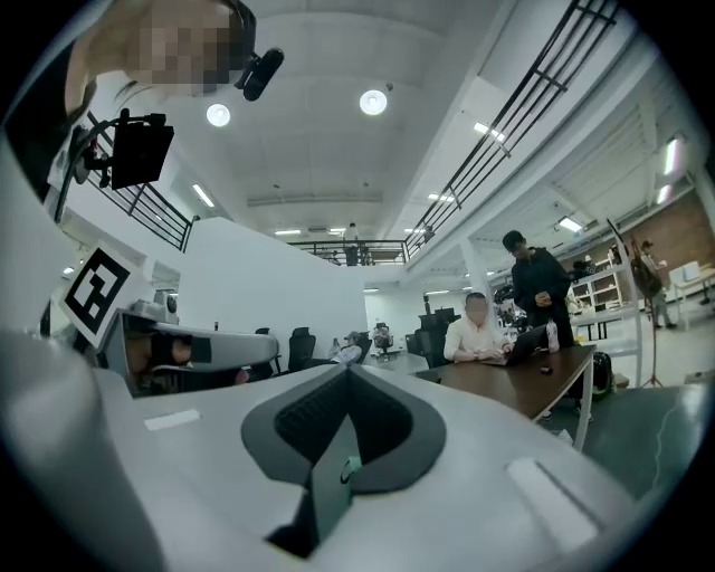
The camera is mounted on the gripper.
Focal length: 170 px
* **point (x=483, y=207) compared to point (x=397, y=180), nearer:** point (x=483, y=207)
* **depth diff point (x=304, y=230) - point (x=283, y=132):** 12.9 ft
* **depth separation point (x=322, y=306) to point (x=456, y=304):** 13.2 ft
* **camera depth of point (x=370, y=186):** 19.8 ft
* **distance point (x=397, y=180) to point (x=283, y=132):** 12.7 ft
